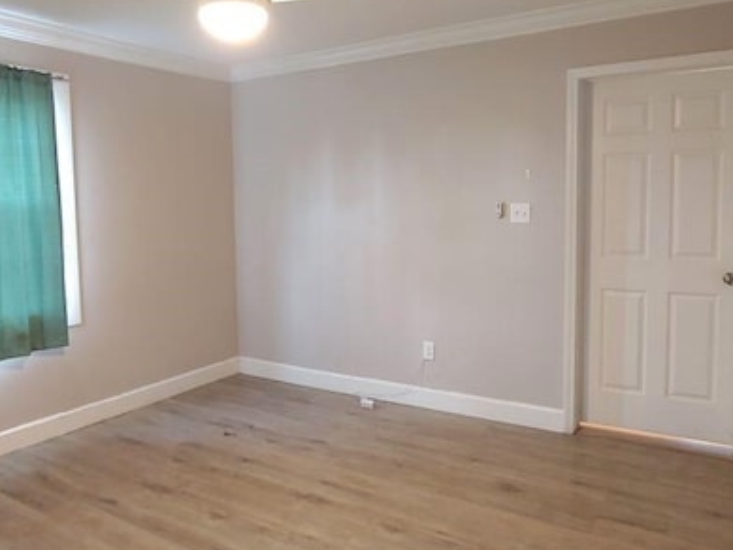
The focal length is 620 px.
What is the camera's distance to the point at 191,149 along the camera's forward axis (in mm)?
4562

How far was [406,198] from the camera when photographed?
166 inches

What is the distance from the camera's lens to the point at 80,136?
150 inches

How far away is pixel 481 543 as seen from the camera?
265 centimetres

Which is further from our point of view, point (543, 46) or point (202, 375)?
point (202, 375)

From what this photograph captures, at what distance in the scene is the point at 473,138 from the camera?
390cm

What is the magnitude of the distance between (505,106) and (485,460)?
208 cm

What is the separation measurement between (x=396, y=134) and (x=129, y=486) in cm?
268

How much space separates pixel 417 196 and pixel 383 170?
1.06 feet

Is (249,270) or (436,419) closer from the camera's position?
(436,419)

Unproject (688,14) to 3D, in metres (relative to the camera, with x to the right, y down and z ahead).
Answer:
(1.68, -1.37, 3.23)

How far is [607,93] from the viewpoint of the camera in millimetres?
3594

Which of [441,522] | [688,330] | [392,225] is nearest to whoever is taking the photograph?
[441,522]

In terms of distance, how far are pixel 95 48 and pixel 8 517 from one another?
2.75m

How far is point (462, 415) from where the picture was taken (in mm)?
4142

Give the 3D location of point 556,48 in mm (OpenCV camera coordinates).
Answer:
(1104, -1325, 3580)

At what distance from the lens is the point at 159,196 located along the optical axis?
436 cm

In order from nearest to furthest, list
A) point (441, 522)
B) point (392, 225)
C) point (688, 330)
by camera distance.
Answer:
point (441, 522), point (688, 330), point (392, 225)

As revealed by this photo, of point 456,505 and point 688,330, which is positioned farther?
point 688,330

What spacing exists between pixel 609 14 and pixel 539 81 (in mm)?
502

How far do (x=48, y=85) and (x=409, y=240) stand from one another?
8.03ft

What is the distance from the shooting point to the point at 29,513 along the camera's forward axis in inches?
114

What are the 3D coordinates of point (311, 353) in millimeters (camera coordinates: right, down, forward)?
(-425, 594, 4765)
